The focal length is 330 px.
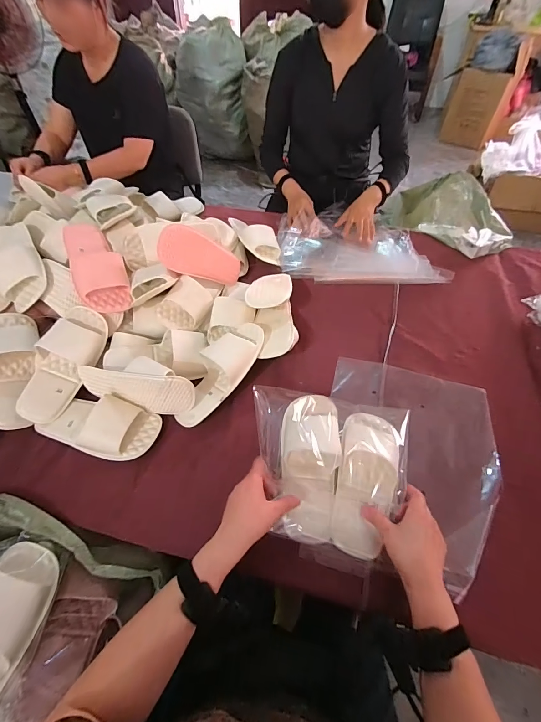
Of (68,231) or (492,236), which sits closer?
(68,231)

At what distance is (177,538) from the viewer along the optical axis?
1.731ft

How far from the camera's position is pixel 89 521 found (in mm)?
525

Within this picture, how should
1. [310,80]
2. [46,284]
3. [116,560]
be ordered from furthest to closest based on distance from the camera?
1. [310,80]
2. [46,284]
3. [116,560]

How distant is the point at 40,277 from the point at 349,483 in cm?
74.2

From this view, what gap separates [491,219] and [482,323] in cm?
73.9

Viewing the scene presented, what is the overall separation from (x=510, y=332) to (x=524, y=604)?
1.836 feet

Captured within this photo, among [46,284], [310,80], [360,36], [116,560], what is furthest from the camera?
[310,80]

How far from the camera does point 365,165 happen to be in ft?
4.030

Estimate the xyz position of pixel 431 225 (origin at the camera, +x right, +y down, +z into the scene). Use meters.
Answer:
(0.627, -0.529, 1.280)

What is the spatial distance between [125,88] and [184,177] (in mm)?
370

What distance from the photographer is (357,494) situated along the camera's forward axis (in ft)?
1.676

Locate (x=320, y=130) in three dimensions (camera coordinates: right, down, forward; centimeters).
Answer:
(16.7, -77.1, 109.6)

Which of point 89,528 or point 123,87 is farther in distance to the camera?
point 123,87

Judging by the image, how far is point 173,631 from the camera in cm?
36.0

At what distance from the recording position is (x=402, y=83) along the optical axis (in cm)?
96.9

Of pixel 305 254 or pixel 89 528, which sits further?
pixel 305 254

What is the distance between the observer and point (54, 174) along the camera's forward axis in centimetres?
113.2

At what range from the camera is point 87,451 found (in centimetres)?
56.2

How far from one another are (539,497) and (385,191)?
90.4cm

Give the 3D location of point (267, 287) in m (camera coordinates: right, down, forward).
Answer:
(-0.007, -0.166, 0.743)

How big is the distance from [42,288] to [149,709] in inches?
28.68

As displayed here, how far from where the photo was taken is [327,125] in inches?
42.28
